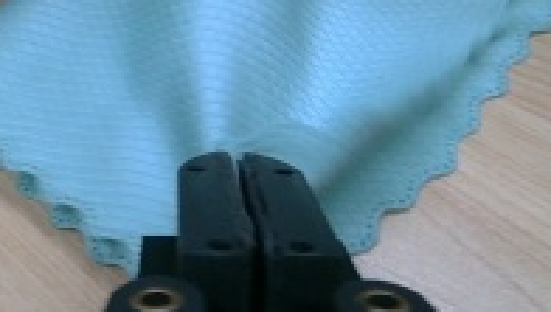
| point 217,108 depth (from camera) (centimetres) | 13.0 |
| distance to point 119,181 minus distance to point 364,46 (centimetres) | -3.5 |
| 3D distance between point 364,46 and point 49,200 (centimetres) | 8.5 |
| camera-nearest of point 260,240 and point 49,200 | point 260,240 |
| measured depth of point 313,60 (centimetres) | 14.9 |
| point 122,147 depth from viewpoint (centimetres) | 12.8 |
